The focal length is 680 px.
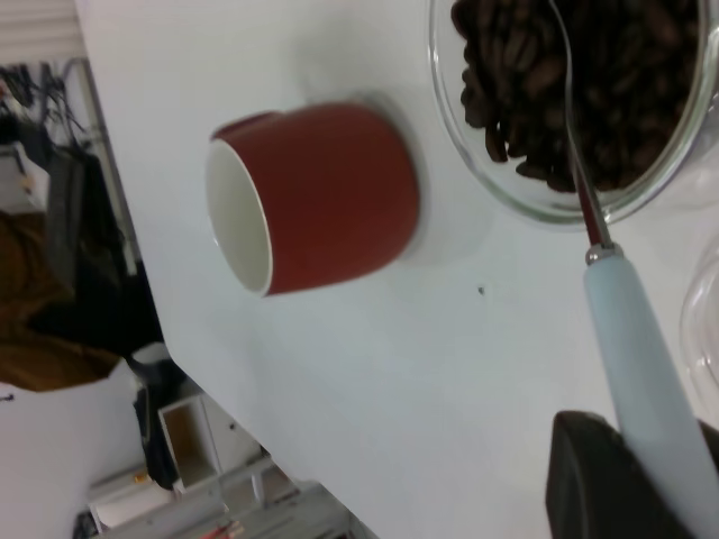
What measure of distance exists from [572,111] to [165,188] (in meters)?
0.62

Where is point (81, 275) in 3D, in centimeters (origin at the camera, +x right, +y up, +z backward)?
(-55.7, 0.4, -140.3)

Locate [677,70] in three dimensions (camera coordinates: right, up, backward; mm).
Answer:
(69, 44, -148)

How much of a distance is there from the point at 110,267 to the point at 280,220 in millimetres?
1213

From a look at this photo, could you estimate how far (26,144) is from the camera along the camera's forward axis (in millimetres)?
2025

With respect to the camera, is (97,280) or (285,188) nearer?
(285,188)

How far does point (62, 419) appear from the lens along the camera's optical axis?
11.222 ft

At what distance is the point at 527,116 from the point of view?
0.18m

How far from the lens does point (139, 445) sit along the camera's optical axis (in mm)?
3663

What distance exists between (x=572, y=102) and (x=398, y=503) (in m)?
0.38

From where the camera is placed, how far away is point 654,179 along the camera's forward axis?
0.505 feet

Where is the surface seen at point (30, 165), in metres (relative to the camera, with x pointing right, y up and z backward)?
(-1.084, 0.375, -2.312)

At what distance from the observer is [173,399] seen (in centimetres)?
331.4

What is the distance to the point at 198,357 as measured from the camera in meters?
0.84

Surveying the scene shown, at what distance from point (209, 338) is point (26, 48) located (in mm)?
430

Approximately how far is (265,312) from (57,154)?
1123mm

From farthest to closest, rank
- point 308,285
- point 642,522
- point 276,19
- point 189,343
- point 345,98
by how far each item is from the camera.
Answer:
point 189,343
point 276,19
point 345,98
point 308,285
point 642,522

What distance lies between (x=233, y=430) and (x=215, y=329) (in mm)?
2772

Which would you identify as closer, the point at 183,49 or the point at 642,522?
the point at 642,522

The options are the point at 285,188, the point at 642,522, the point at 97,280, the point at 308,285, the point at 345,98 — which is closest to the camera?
the point at 642,522

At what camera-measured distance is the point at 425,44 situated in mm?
314

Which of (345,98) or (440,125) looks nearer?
(440,125)

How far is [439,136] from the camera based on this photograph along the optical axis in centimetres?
32.5
